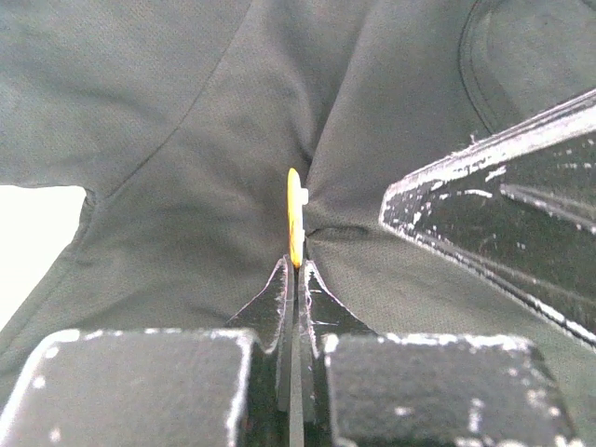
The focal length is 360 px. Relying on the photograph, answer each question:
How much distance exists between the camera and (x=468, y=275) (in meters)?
0.172

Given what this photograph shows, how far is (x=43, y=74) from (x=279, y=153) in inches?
4.31

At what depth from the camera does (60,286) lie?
0.164 metres

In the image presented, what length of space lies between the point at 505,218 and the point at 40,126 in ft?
0.604

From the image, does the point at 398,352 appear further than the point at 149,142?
No

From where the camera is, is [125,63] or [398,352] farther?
[125,63]

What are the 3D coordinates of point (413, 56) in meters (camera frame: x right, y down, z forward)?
(0.051, -0.078, 0.165)

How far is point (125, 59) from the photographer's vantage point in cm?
16.1

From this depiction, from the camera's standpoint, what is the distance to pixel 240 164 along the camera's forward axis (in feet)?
0.532

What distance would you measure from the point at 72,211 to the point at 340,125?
126mm

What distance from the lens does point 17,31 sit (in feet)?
0.517

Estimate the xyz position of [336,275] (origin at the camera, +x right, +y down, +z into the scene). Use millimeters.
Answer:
(16, 22, 169)

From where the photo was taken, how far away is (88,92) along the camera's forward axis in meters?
0.159

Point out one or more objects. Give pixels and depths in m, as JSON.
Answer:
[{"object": "brooch", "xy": [295, 217], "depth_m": 0.133}]

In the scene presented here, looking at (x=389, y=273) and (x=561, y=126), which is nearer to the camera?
(x=561, y=126)

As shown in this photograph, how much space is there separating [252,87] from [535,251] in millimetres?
130

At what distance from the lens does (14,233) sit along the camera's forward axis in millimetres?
162

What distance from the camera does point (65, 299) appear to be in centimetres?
16.3
